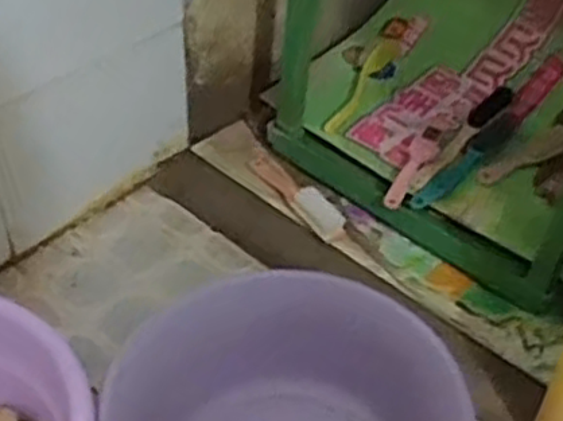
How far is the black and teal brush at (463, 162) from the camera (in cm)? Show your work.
Edges: (412, 208), (518, 116)
Physical size parallel to the image plane ≈ 19.1 cm
Size in the image = √((518 - 412)² + (208 - 116)²) = 140 px
Focal length ≈ 870 px
Depth = focal length · physical size / size in the image = 870 · 19.1 / 140 = 118.7 cm
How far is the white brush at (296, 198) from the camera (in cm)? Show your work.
Edges: (255, 149), (343, 237)
Physical size parallel to the image plane ≈ 18.0 cm
Size in the image = √((343 - 255)² + (237 - 149)²) = 124 px
Depth = focal length · physical size / size in the image = 870 · 18.0 / 124 = 126.3 cm
